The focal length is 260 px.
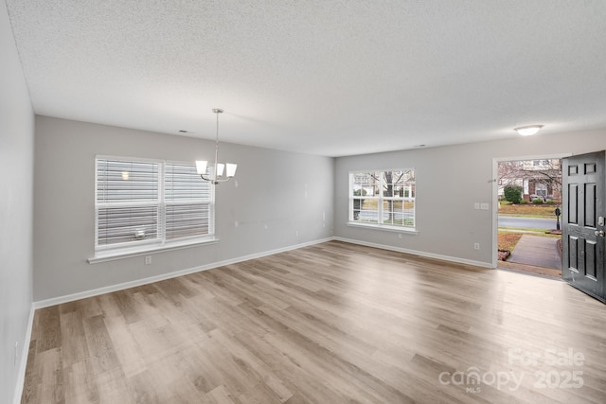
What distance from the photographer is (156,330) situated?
107 inches

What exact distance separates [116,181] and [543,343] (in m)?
5.58

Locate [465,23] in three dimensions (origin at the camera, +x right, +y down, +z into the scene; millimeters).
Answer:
(942, -1038, 1489)

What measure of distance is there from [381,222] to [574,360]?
453 cm

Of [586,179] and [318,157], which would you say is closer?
[586,179]

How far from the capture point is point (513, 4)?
134 cm

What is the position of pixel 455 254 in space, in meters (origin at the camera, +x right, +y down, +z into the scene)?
(3.15, 1.09, 5.30)

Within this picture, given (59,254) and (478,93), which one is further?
(59,254)

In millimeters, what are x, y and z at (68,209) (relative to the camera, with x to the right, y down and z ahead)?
(-3153, 102, 3455)

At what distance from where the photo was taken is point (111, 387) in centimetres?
194

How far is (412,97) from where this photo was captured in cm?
269

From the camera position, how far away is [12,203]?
5.63 feet

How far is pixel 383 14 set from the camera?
4.65ft

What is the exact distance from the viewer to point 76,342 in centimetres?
250

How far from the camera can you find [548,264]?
17.3 feet

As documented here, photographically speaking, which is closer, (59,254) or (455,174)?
(59,254)

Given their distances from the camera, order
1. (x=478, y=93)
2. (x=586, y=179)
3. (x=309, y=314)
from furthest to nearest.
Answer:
1. (x=586, y=179)
2. (x=309, y=314)
3. (x=478, y=93)

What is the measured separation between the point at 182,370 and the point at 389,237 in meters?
5.30

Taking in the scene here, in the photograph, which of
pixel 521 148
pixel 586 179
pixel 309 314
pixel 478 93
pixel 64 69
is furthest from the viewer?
pixel 521 148

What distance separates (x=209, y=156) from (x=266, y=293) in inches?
108

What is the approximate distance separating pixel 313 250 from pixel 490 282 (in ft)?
11.5

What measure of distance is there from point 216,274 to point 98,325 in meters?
1.85

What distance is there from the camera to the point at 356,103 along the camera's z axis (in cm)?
288
